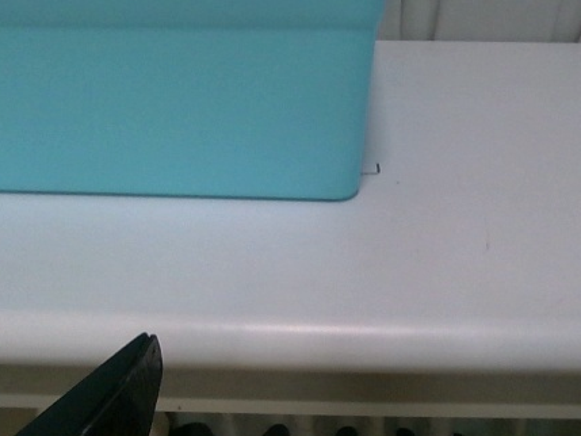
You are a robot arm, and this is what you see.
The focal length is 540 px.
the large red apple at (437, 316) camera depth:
No large red apple in this image
teal box in frame:
YES
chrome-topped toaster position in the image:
Not in frame
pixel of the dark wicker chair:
Can't see any dark wicker chair
Euclidean distance the spot at (20, 125) to the spot at (266, 237):
14.4 centimetres
